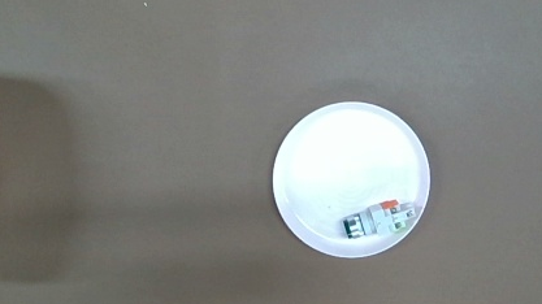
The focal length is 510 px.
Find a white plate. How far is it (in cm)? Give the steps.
Pixel: (351, 157)
Edges: (273, 179), (429, 179)
Span in the image = 429 − 273 = 156 px
True span ≈ 18.5 cm
Depth = focal length × true span / span in the image = 510 × 18.5 / 156 = 60.5 cm
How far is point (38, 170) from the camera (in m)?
0.616
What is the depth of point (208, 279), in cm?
62.8
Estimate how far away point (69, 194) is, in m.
0.619
